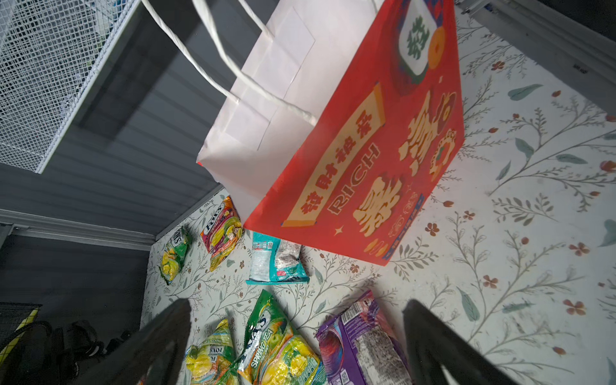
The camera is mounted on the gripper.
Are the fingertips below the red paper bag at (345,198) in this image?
Yes.
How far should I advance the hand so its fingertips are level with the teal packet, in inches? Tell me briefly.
Roughly 9.2 in.
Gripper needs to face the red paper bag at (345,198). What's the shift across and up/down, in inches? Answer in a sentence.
Slide 1.4 in right and 0.1 in up.
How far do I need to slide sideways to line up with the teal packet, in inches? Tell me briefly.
About 1.7 in left, I think.
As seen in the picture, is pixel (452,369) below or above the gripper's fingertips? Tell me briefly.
In the picture, pixel (452,369) is below the gripper's fingertips.
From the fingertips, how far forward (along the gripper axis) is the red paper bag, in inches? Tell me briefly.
3.6 in or so.
